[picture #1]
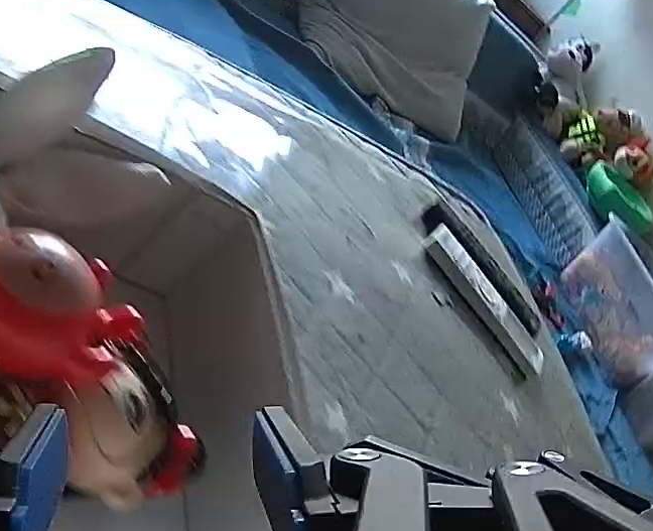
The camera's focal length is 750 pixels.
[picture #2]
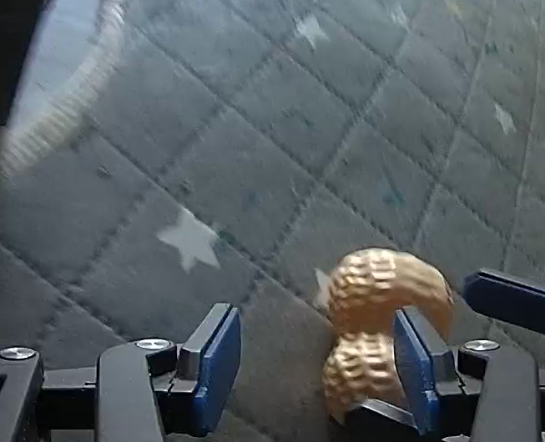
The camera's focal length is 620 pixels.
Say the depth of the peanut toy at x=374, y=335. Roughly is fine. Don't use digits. Twenty centimetres
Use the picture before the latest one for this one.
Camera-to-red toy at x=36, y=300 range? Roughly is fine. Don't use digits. Twenty-one centimetres
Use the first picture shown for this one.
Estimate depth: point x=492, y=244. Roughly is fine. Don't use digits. Eighty centimetres
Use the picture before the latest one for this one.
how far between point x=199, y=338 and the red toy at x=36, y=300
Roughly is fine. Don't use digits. Thirteen centimetres
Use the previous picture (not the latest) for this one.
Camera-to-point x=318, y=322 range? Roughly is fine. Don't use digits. Forty-six centimetres
